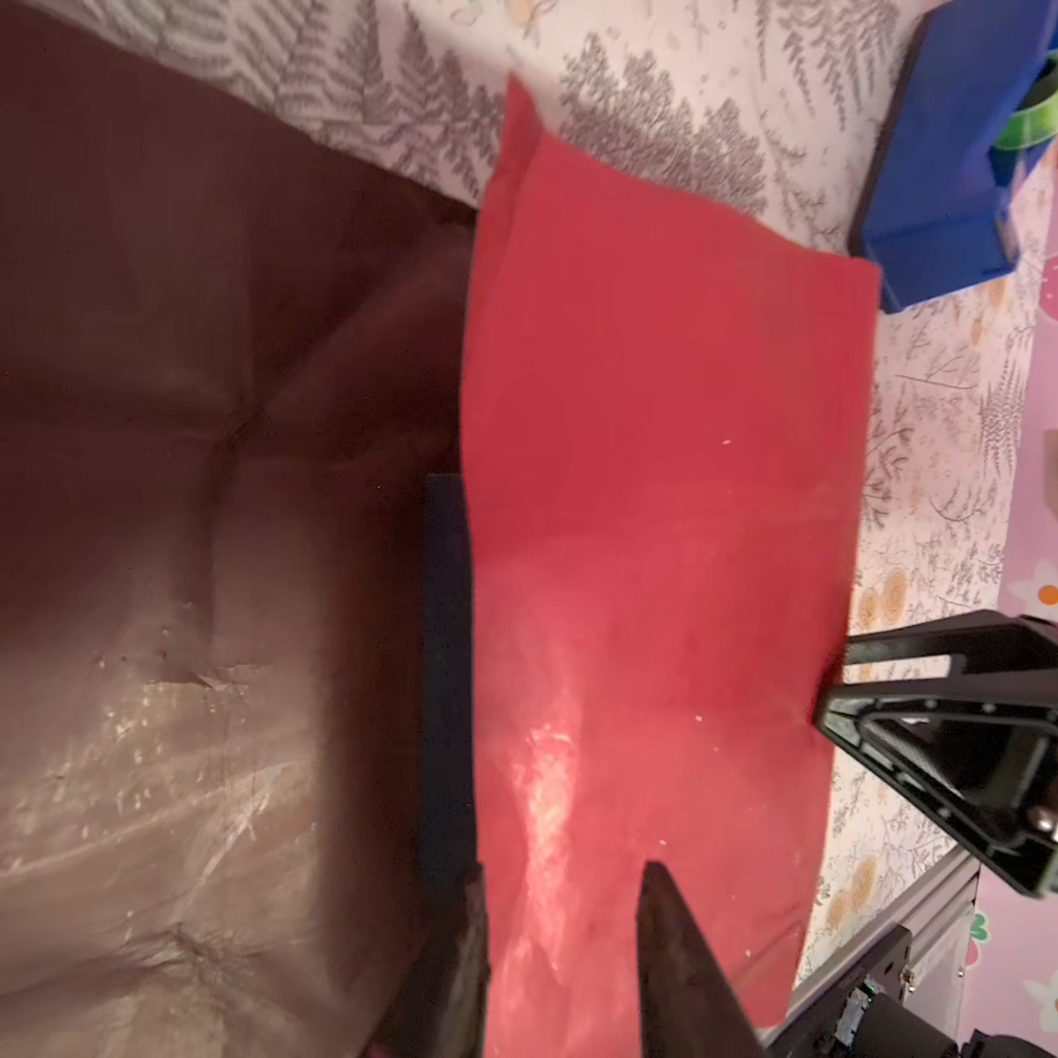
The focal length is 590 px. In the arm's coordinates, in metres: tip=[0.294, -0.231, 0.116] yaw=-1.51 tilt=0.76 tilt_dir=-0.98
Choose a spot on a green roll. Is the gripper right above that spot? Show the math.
Green roll: pixel (1052, 104)
Going straight down, the gripper lands at: (333, 712)
Error right in the picture ~ 0.338 m
Error up in the picture ~ 0.240 m
Picture right, in the arm's axes = (cos(yaw), sin(yaw)) = (cos(-1.51), sin(-1.51)) = (0.061, -0.998)
Picture up, in the arm's axes = (-sin(yaw), cos(yaw)) = (0.998, 0.061)
Move = error right * picture right + error up * picture up = 0.338 * (0.061, -0.998) + 0.240 * (0.998, 0.061) = (0.260, -0.323) m
Goal = tip + move = (0.294, -0.231) + (0.260, -0.323) = (0.554, -0.554) m
Distance to move = sqrt(0.260**2 + (-0.323)**2) = 0.415 m
Lined up (within 0.02 m)? 0.415 >= 0.02, so no
